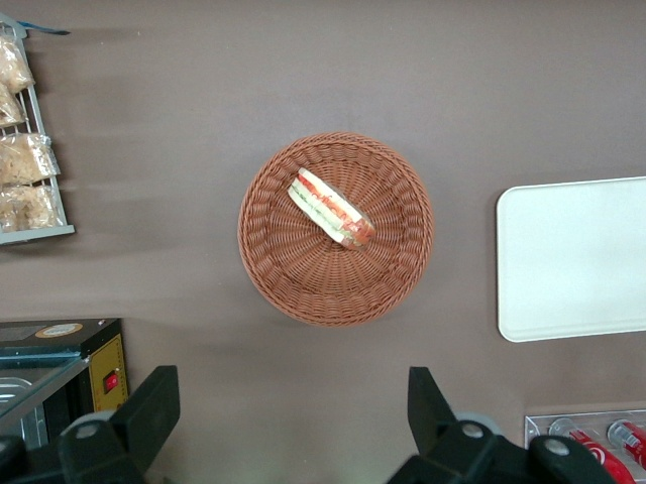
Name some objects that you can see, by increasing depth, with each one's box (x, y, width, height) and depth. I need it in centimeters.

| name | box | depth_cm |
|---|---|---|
| packaged bread | [288, 167, 87, 82] | 53.9 |
| packaged bread | [0, 133, 60, 52] | 57.3 |
| packaged bread | [0, 186, 63, 44] | 58.7 |
| gray wire rack | [0, 13, 75, 232] | 59.5 |
| brown wicker basket | [238, 132, 195, 195] | 63.9 |
| white tray | [497, 176, 149, 166] | 65.6 |

